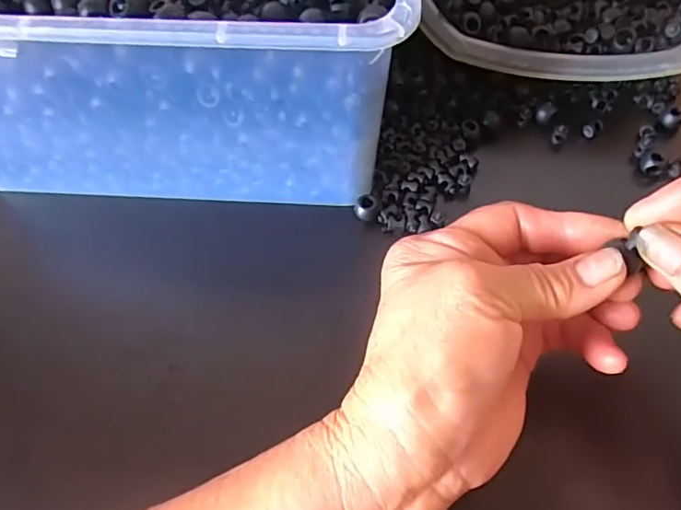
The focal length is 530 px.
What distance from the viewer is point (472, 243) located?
0.208 meters

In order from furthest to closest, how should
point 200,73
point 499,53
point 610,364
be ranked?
point 499,53 → point 200,73 → point 610,364

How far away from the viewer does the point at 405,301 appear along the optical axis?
19.1 cm

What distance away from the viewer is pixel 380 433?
0.175 m

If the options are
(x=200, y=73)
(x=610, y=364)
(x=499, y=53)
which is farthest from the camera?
(x=499, y=53)

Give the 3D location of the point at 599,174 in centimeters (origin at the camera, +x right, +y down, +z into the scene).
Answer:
(17.1, -5.3, 33.9)

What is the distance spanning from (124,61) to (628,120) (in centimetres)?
30.4

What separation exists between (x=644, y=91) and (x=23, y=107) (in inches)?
14.56

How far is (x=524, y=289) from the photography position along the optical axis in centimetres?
18.6

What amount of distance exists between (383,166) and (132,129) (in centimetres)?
14.4

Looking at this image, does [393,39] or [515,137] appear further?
[515,137]

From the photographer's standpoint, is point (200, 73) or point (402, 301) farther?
point (200, 73)

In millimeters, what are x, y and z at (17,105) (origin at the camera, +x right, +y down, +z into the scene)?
(-155, -72, 269)

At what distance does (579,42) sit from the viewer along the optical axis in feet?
1.048

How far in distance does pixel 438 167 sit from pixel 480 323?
174 mm

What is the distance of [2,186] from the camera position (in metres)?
0.356

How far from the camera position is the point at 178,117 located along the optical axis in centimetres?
26.1

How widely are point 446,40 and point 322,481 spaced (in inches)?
10.54

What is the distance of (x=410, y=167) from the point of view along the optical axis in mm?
331

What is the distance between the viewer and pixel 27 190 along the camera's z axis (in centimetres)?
35.6

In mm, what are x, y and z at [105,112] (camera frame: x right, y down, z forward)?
(-111, -68, 262)

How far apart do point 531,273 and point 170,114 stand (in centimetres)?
18.1

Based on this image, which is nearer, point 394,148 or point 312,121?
point 312,121
